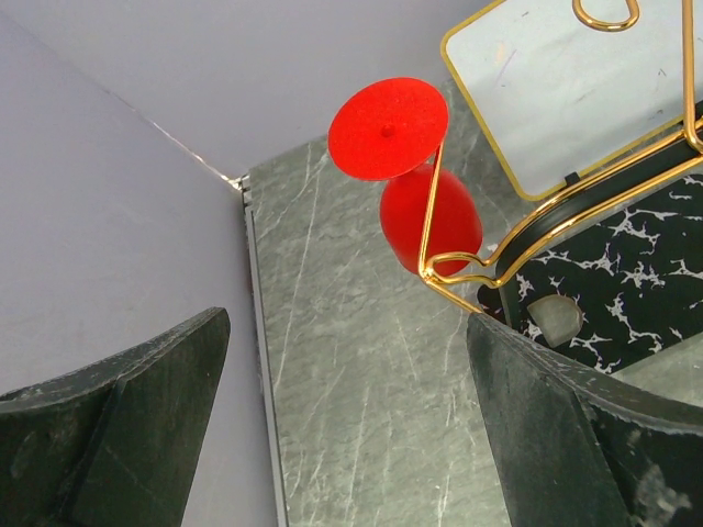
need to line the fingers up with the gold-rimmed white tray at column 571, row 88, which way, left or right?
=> right
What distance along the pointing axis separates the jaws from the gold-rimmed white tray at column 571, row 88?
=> 365 millimetres
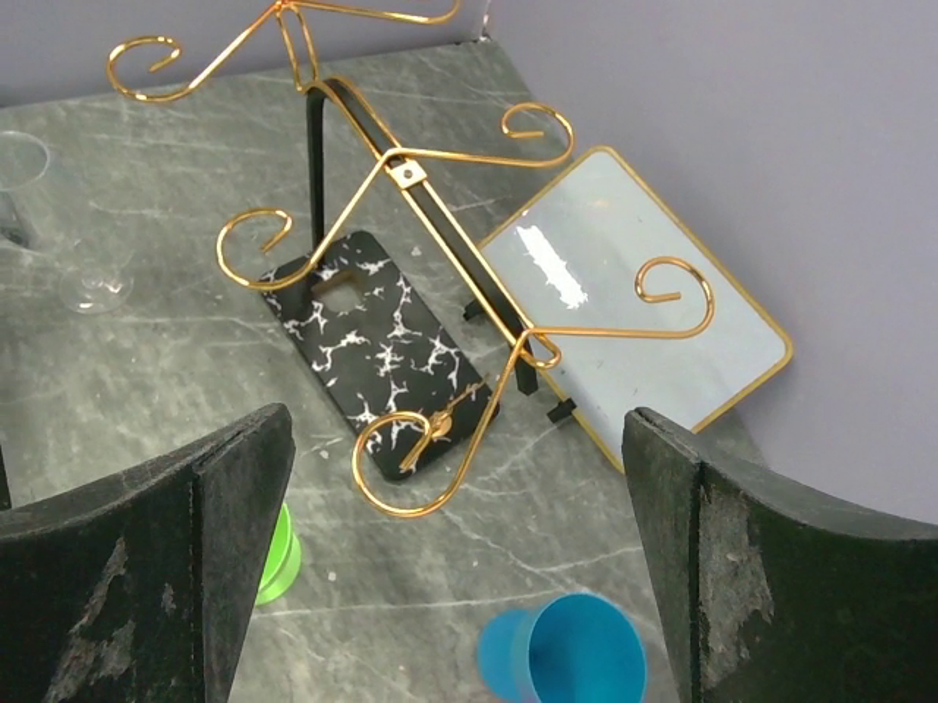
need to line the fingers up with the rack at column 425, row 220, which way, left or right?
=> left
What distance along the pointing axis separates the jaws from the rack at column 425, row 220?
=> 205 millimetres
